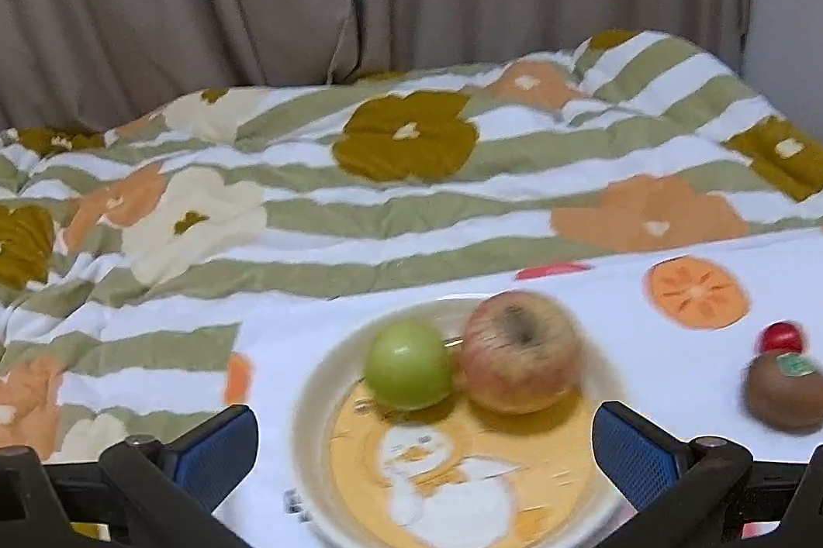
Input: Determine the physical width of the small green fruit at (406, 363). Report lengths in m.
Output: 0.051 metres.
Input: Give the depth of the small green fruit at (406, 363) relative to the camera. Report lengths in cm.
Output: 32.4 centimetres.
